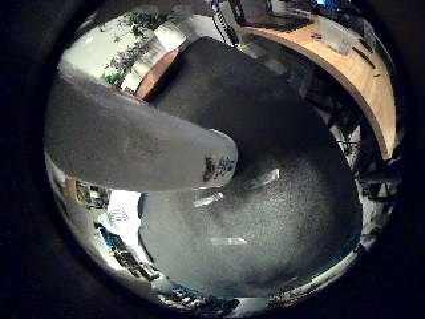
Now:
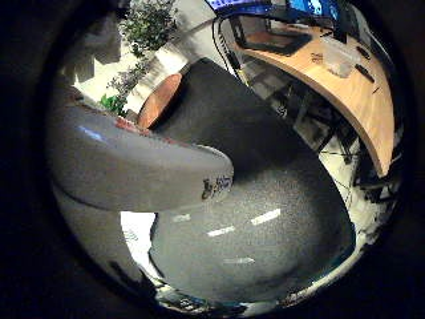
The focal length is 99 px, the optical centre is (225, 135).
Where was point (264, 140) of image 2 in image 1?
[259, 95]
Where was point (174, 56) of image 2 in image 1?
[173, 34]
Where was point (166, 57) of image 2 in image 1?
[165, 36]
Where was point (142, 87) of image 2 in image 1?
[141, 66]
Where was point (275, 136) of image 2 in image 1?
[271, 91]
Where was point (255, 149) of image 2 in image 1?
[249, 104]
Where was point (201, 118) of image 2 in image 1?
[195, 84]
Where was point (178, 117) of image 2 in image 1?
[173, 87]
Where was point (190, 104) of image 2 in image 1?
[186, 74]
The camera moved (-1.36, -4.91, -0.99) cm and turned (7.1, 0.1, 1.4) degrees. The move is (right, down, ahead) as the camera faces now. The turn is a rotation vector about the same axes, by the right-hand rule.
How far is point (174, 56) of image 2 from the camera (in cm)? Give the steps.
In image 1: (173, 34)
Lens distortion: too large to triangulate
Depth ≈ 29.7 cm
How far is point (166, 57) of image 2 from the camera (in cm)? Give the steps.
In image 1: (165, 36)
Lens distortion: too large to triangulate
Depth ≈ 28.5 cm
